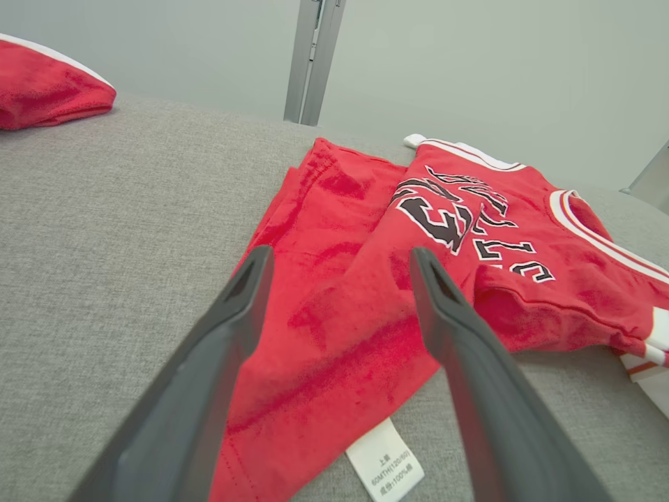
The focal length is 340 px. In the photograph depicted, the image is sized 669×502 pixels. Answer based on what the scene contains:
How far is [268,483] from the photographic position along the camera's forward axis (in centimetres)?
13.1

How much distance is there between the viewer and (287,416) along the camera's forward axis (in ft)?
0.494

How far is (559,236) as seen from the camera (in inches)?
12.34

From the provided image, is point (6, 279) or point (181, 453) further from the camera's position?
point (6, 279)

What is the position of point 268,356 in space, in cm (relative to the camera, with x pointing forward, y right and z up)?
(15.8, -3.1, -4.9)

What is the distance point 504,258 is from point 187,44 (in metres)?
0.651

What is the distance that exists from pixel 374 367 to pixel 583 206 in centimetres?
31.3

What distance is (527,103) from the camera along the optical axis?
30.23 inches

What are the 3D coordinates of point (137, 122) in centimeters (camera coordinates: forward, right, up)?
(30.8, -18.4, 12.0)

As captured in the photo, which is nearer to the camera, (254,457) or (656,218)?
(254,457)

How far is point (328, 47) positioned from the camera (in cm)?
63.6

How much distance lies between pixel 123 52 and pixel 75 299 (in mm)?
632

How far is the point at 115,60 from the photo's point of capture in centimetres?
59.8

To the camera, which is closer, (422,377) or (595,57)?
(422,377)

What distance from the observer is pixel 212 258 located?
206 millimetres

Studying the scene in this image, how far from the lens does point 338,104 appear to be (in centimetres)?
71.5

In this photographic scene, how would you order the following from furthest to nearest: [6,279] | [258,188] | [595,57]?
[595,57] → [258,188] → [6,279]

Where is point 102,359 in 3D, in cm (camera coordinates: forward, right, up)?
(15.1, -10.5, -4.9)

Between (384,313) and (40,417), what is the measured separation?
5.96 inches

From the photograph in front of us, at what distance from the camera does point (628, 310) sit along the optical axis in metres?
0.194

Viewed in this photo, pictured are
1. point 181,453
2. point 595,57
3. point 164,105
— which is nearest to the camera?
point 181,453

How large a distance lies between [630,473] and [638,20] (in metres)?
0.922

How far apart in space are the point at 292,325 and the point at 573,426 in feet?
0.544
